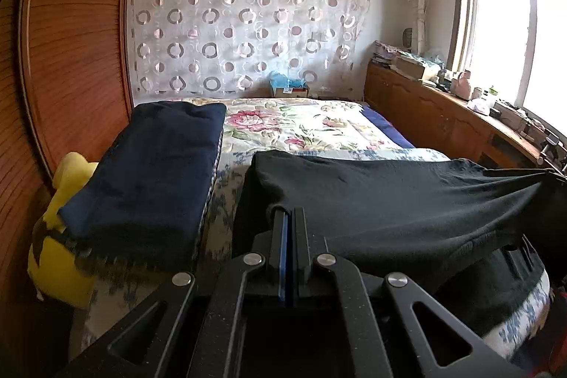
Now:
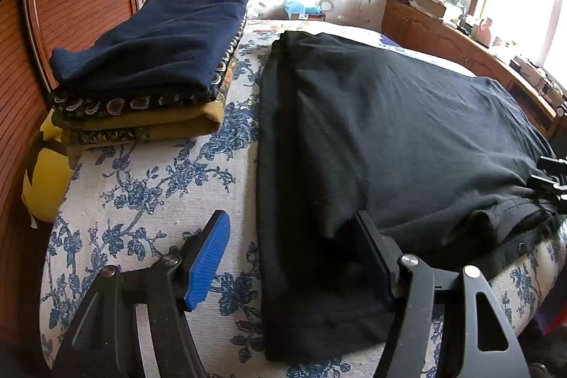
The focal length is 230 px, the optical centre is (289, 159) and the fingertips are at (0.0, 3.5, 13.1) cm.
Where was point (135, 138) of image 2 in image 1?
[138, 281]
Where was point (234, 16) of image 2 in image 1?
[205, 173]
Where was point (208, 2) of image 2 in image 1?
[183, 147]
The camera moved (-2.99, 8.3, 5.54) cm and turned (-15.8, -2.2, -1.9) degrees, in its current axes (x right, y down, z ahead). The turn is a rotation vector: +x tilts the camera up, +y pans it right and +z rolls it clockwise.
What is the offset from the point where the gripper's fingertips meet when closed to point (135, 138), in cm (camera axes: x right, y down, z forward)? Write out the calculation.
Match in image 1: (138, 281)
Lens distortion: too large to triangulate
Estimated depth ≈ 14.9 cm
Right of the camera ≈ -12.0 cm
Down from the camera ≈ -1.7 cm
From the fingertips = (right, down, depth) - fingertips = (-12.0, -1.7, 14.9) - (0.0, 3.5, 13.1) = (-12.0, -5.2, 1.8) cm
If I closed now, would that point be between the fingertips? no
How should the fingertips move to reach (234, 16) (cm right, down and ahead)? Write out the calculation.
Match in image 1: (205, 173)
Lens distortion: too large to triangulate
Estimated depth ≈ 18.5 cm
Right of the camera ≈ -5.3 cm
Down from the camera ≈ -13.8 cm
From the fingertips = (right, down, depth) - fingertips = (-5.3, -13.8, 18.5) - (0.0, 3.5, 13.1) = (-5.3, -17.3, 5.4) cm
If I closed now, would that point be between the fingertips? no
